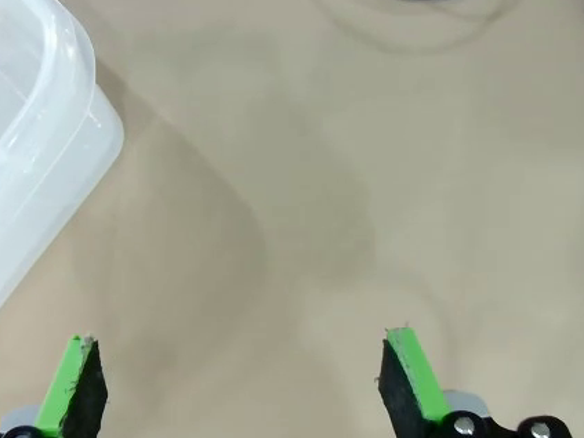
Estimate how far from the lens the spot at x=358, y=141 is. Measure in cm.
26.1 centimeters.
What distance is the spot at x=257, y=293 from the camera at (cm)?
25.7 centimeters.
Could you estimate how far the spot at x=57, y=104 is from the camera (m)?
0.154 meters.
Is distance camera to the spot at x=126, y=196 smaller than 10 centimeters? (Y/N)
N.
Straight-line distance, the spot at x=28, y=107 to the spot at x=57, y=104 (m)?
0.011 meters.
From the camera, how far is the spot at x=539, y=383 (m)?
0.248 meters.
